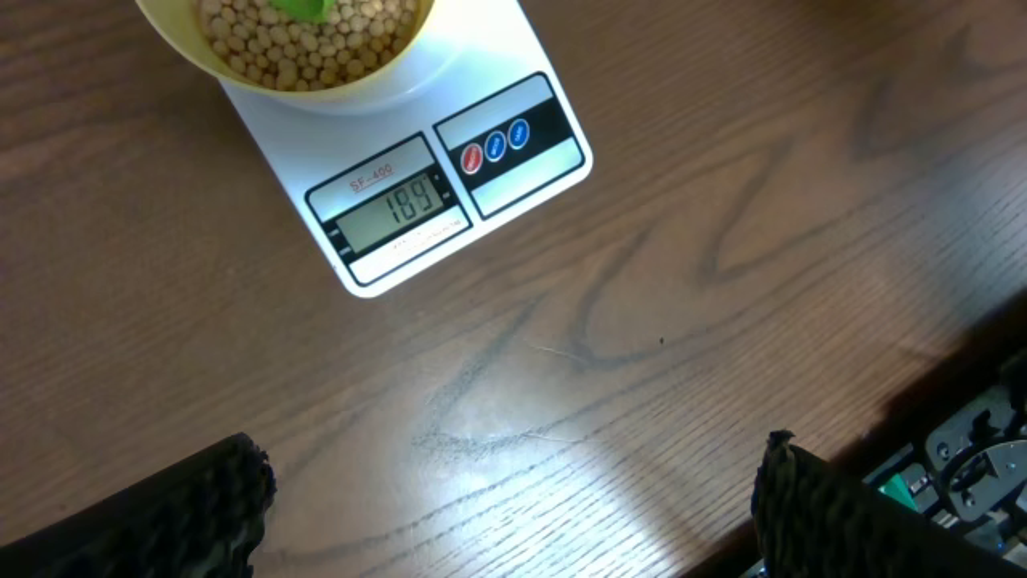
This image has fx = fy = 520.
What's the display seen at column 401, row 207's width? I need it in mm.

20 mm.

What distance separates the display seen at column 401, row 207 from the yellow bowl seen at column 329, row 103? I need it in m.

0.060 m.

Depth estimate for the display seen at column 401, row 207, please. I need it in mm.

270 mm.

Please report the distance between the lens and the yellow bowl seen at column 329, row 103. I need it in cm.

24.2 cm.

